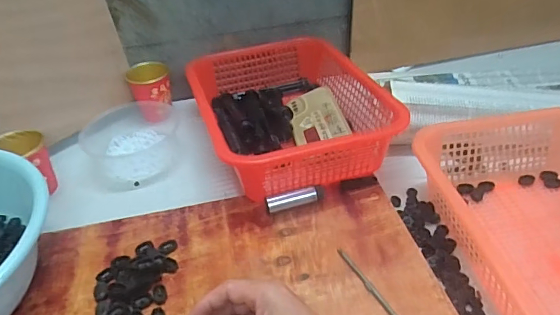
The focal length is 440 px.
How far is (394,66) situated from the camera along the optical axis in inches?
33.07

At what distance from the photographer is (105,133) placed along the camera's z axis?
2.329 ft

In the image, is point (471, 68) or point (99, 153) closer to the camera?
point (99, 153)

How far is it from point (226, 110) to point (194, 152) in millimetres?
88

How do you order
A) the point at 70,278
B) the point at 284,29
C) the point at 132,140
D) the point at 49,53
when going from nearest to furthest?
the point at 70,278, the point at 49,53, the point at 132,140, the point at 284,29

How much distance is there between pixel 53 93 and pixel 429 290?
574 mm

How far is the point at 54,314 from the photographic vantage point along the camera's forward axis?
1.508 ft

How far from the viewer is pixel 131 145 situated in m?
0.695

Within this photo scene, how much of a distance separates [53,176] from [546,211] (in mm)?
659

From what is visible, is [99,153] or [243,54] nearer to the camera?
[99,153]

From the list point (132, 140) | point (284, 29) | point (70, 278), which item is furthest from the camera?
point (284, 29)

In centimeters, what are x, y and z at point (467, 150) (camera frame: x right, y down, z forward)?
(24.5, -0.9, 57.7)

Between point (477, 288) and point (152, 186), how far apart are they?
437mm

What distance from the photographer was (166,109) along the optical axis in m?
0.732

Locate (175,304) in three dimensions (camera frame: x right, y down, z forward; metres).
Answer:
(-0.109, 0.153, 0.459)

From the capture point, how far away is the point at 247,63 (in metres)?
0.775

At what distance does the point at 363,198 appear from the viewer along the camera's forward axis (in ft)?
1.865

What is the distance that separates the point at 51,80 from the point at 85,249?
27.1 centimetres

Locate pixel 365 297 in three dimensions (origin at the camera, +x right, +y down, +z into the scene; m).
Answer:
(0.089, 0.146, 0.460)

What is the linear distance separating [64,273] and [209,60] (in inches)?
15.97

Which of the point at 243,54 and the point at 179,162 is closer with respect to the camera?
the point at 179,162

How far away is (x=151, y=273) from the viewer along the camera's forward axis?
48.9 cm

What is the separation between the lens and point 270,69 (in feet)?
2.597
